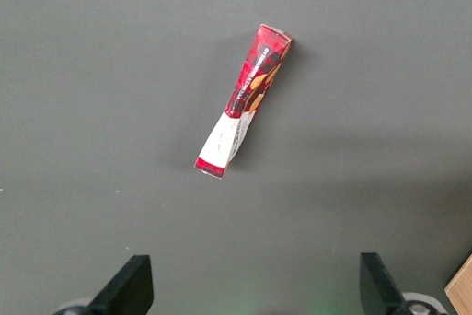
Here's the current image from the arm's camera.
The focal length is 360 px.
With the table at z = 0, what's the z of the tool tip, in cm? approx. 41.2 centimetres
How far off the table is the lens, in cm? approx. 55.2 centimetres
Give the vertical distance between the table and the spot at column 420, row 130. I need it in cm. approx. 0.0 centimetres
